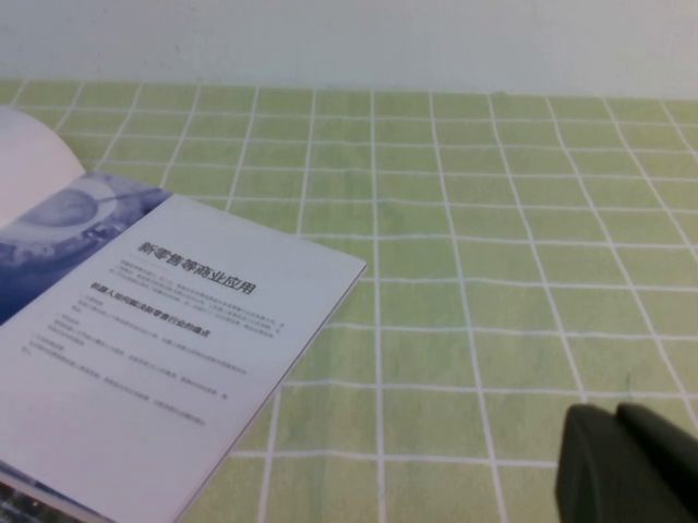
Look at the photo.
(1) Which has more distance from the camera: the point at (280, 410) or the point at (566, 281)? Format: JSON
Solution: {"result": "point at (566, 281)"}
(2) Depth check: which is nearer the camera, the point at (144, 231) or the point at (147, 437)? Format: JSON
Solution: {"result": "point at (147, 437)"}
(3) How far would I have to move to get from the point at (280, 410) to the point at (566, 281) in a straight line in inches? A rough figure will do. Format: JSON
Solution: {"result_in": 7}
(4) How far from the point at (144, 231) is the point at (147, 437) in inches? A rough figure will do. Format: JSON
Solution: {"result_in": 6}
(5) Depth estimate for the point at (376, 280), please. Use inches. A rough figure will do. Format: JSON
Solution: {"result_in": 15}
